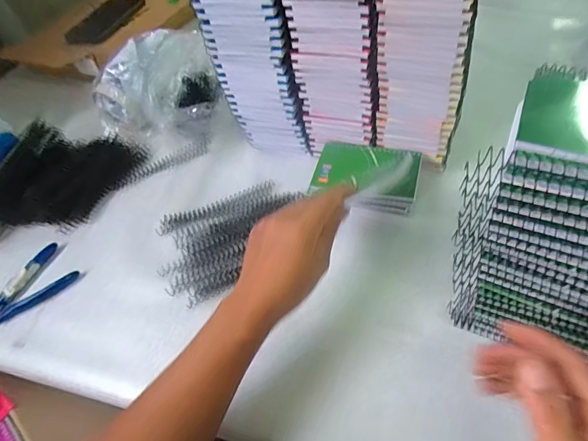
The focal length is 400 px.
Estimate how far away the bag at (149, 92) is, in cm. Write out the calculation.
Endpoints: (92, 90), (220, 90)
Real size ~ 20.1 cm
Apparent size = 220 - 92 = 128 px
Distance from the camera = focal length * real size / apparent size = 400 * 20.1 / 128 = 62.8 cm
